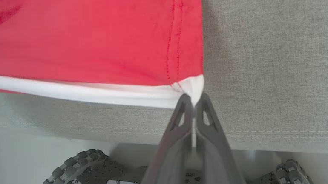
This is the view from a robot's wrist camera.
Operator: Determine whether pixel (264, 9) is positioned farther from the camera than pixel (118, 45).
a) No b) Yes
Robot: a) No
Operator: Give an estimate of the distance between the garment near (78, 9) and pixel (90, 117).
a) 21.1 centimetres b) 10.8 centimetres
Robot: b) 10.8 centimetres
Operator: Let me check the distance from pixel (165, 28) to pixel (264, 9).
a) 16.0 centimetres b) 3.8 centimetres c) 32.9 centimetres d) 7.8 centimetres
Robot: d) 7.8 centimetres
Operator: Checking: how far is the garment near (78, 9) from my camera right now?
a) 20.3 centimetres b) 4.7 centimetres c) 2.3 centimetres d) 9.8 centimetres
Robot: a) 20.3 centimetres
